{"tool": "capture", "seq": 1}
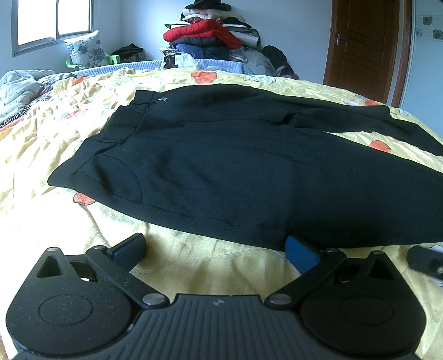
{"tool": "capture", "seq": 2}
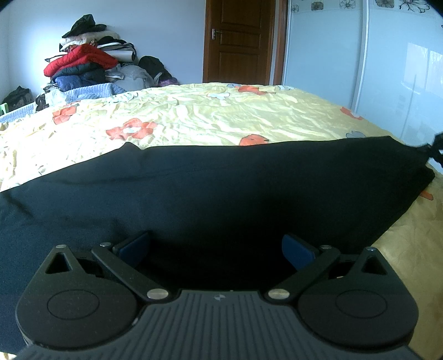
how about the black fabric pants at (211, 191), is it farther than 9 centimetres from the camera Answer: yep
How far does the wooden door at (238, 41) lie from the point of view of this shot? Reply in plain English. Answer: Roughly 202.9 centimetres.
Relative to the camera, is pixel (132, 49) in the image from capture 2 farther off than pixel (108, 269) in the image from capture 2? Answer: yep
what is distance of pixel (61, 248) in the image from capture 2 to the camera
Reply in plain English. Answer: Depth: 7.5 centimetres.
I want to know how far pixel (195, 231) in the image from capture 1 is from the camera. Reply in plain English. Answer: It's about 14.7 centimetres away.
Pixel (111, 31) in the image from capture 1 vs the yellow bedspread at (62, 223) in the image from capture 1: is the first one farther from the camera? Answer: yep
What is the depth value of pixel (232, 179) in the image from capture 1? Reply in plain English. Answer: It's about 18.9 centimetres away.
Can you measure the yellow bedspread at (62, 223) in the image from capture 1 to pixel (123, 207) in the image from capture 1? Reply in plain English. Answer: They're about 6.1 centimetres apart.
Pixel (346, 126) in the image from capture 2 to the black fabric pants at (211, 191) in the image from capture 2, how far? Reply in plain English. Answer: That's roughly 40.0 centimetres.
